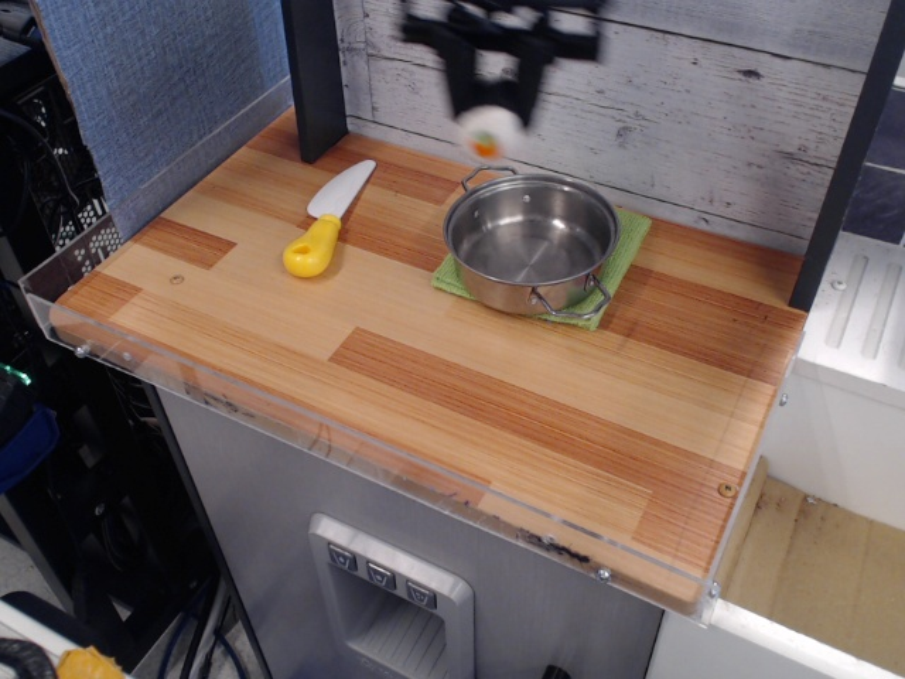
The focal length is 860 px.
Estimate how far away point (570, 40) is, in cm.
40.1
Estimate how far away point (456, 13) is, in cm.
40.6
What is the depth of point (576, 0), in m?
0.39
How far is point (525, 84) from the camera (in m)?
0.41
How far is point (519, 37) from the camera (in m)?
0.41
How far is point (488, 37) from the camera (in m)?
0.41
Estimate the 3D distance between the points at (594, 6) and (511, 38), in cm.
4.3
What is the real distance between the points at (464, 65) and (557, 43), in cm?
4.5
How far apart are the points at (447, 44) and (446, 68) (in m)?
0.01
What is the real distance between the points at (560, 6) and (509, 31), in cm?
3.0
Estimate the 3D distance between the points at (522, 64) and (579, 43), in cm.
2.8
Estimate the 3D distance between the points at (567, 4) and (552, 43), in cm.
2.1
